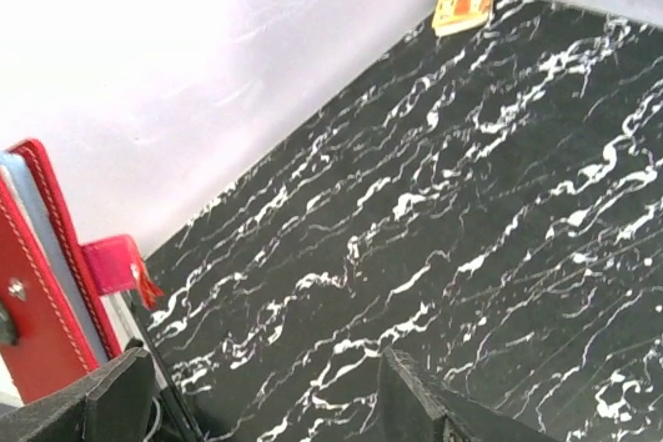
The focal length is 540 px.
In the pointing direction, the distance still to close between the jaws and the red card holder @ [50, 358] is 0.03 m.
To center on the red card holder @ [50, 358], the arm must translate left.
